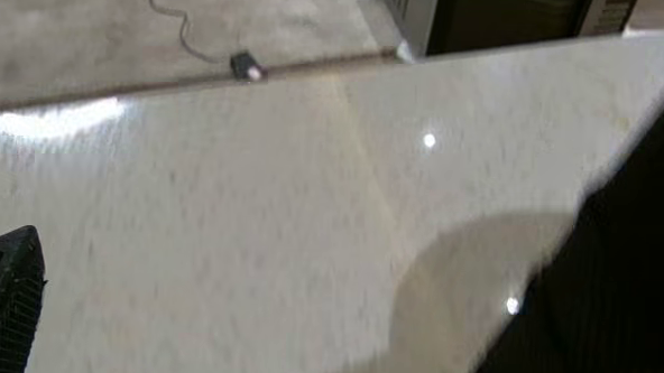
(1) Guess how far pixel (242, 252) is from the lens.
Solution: 0.270 m.
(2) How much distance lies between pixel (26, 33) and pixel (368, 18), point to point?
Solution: 0.815 m.
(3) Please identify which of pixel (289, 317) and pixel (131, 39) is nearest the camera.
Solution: Pixel (289, 317).
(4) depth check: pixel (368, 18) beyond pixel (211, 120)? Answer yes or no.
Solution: Yes.
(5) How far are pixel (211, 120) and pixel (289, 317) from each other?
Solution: 0.108 m.
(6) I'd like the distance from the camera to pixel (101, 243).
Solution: 0.267 m.
